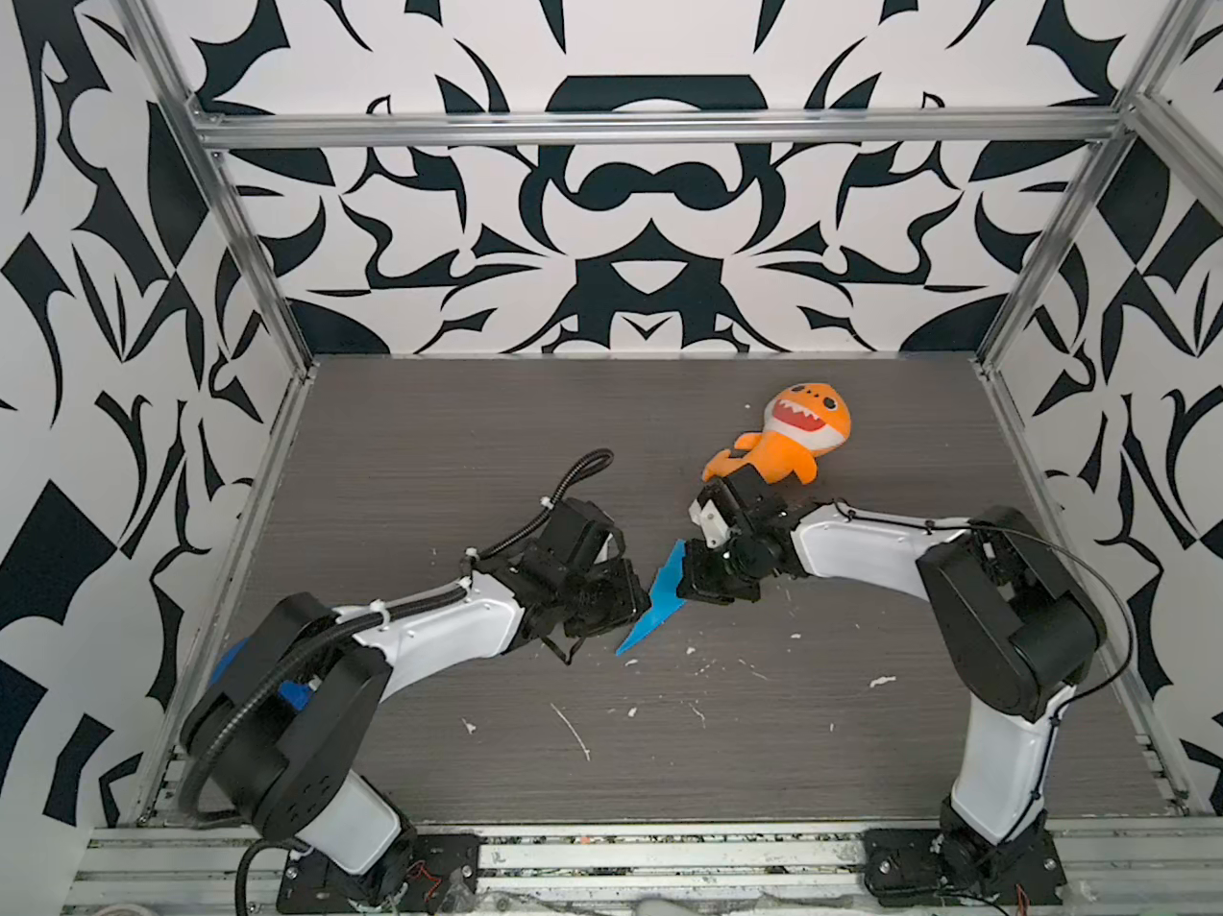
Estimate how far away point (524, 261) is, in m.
1.148
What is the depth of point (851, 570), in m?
0.665
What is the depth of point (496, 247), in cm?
113.3
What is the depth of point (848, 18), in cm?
87.4
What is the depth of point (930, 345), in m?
1.283
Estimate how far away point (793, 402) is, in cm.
106.5
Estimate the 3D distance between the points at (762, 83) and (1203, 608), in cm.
78.0
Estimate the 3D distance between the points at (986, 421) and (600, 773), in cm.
84.0
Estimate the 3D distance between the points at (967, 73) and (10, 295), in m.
1.097
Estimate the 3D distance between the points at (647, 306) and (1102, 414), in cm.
68.3
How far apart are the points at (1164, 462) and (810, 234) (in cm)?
55.3
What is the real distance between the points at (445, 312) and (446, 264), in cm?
9.5
